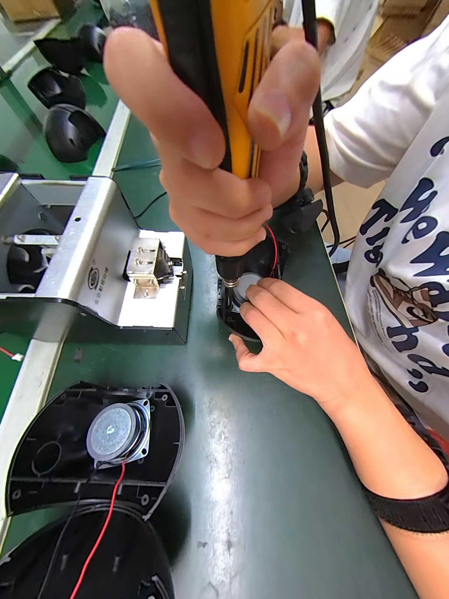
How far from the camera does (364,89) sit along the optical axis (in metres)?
0.23

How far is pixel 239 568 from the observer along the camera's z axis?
0.563 ft

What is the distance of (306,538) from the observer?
18.2 centimetres

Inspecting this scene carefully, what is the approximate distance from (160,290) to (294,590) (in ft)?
0.99

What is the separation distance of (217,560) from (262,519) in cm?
5.1

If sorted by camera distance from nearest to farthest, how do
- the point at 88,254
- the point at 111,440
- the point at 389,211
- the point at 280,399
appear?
the point at 88,254
the point at 111,440
the point at 280,399
the point at 389,211

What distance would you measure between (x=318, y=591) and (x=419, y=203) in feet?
1.30

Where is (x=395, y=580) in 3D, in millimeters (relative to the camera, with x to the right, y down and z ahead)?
(155, 254, 172)

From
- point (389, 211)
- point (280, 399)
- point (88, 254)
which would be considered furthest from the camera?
point (389, 211)

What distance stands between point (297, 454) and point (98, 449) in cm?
19.9

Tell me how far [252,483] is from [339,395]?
5.21 inches

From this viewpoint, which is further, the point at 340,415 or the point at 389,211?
the point at 389,211

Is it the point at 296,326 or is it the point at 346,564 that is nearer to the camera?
the point at 296,326

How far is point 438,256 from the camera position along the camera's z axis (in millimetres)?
193

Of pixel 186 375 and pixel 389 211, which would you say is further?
pixel 389 211

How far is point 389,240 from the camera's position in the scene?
25.2 cm

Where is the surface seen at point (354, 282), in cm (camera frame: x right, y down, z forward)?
(23.0, -2.9, 33.8)

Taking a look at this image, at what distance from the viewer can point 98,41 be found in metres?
0.64

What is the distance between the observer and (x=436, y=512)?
5.54 inches

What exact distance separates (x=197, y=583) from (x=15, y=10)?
2.32 metres

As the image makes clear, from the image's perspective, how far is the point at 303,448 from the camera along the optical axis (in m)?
0.21

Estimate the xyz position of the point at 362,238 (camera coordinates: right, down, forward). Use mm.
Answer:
(231, -102, 319)

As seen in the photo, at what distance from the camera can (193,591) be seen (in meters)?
0.17
